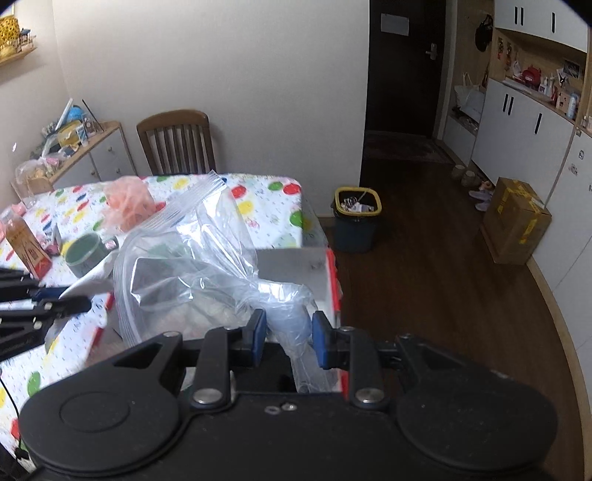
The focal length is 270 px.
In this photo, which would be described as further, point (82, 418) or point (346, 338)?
point (346, 338)

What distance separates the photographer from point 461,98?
78.58 inches

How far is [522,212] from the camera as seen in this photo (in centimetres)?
107.6

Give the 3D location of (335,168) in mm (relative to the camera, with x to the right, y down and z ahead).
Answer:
(236, -434, 1367)

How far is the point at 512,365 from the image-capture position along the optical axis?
0.900 metres

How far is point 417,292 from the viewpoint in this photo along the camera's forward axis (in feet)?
4.139

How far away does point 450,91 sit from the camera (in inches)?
81.49

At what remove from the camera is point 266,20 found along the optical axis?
852mm

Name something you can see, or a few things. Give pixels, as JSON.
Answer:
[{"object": "clear zip bag", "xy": [178, 266]}]

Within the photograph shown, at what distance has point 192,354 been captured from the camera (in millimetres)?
85

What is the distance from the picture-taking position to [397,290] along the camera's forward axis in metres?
1.281

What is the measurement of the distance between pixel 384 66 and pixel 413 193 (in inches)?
55.30

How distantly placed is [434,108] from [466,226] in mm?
1606

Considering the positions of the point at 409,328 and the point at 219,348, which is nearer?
the point at 219,348

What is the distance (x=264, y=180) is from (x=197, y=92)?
82.9 cm

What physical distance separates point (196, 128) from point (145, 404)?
1351 mm

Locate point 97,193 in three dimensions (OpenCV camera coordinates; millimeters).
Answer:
(-584, -178, 677)

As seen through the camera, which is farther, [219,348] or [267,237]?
[267,237]
